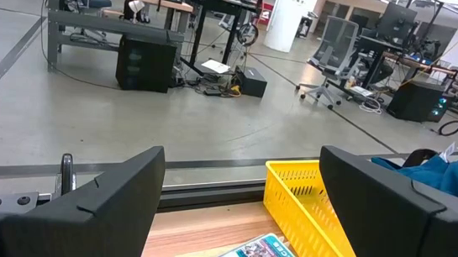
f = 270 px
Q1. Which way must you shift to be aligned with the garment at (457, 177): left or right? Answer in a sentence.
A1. The side of the gripper that the garment at (457, 177) is on is the right.

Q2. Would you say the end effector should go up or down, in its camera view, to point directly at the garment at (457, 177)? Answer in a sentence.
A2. In my own camera frame, to point at the garment at (457, 177) I have to go down.

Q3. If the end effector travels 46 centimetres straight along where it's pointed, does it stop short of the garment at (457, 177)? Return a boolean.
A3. False

